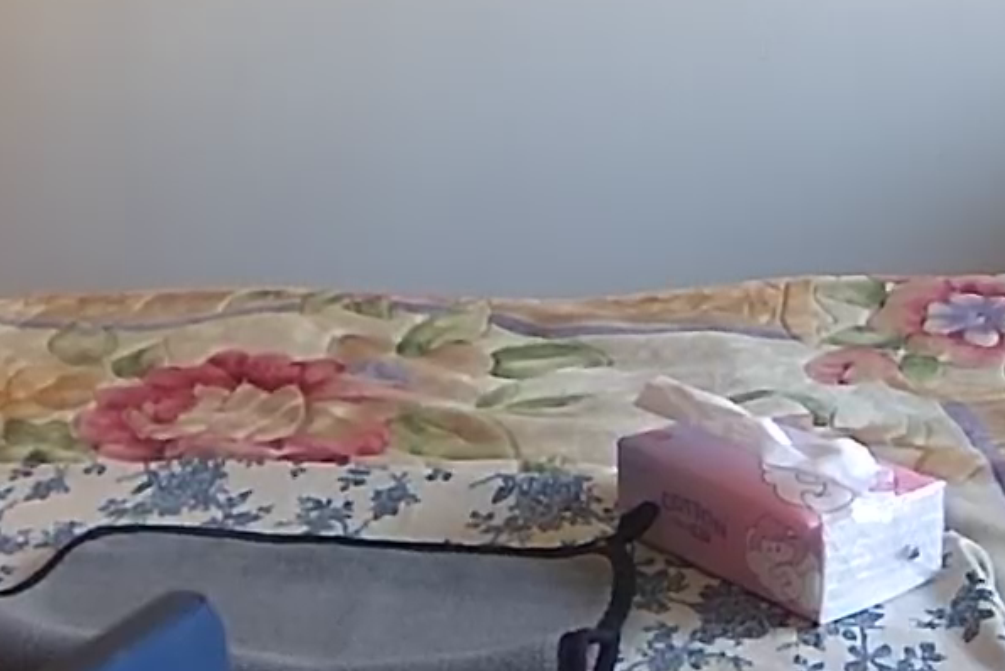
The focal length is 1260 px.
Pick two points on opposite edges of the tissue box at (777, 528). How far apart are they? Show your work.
Physical span ~ 17.5 cm
Edge pixels: (620, 497), (940, 561)
Span in pixels = sqrt((940 - 620)**2 + (561 - 497)**2) = 326 px
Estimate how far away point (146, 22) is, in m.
1.899
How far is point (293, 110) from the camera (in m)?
1.929
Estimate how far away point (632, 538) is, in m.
0.649
